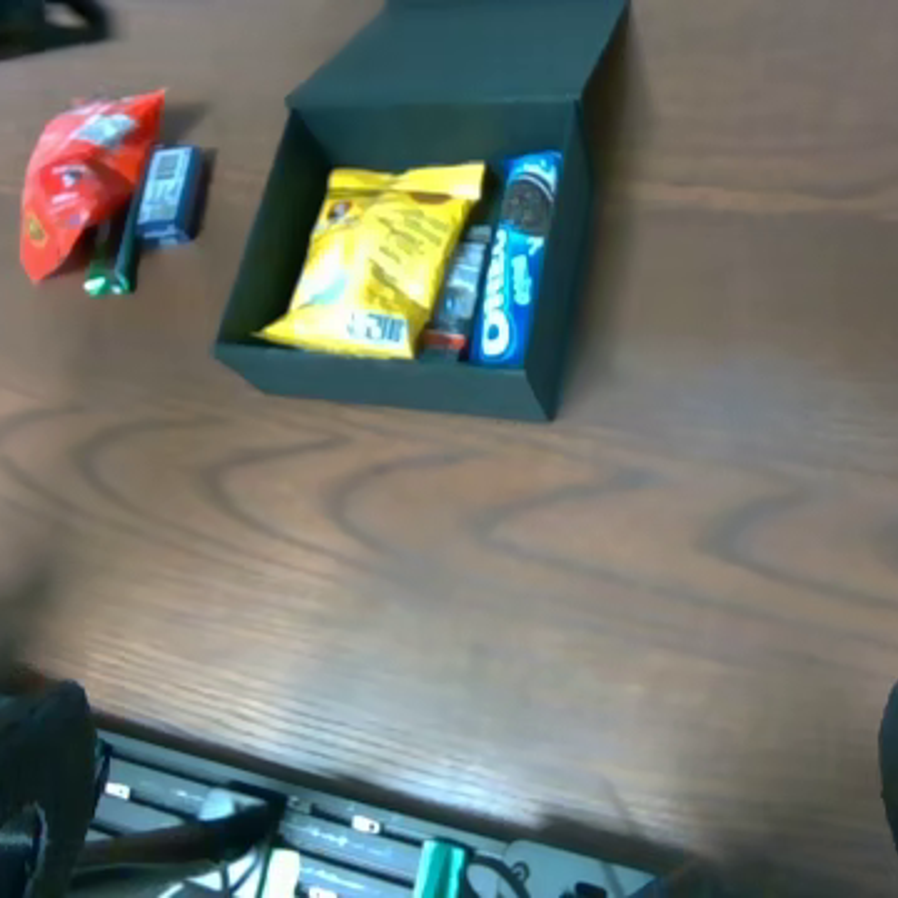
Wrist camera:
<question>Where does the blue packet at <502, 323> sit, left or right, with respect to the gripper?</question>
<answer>right</answer>
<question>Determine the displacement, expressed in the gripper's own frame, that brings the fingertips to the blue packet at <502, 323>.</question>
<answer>right by 1.3 cm / down by 6.2 cm / forward by 39.3 cm</answer>
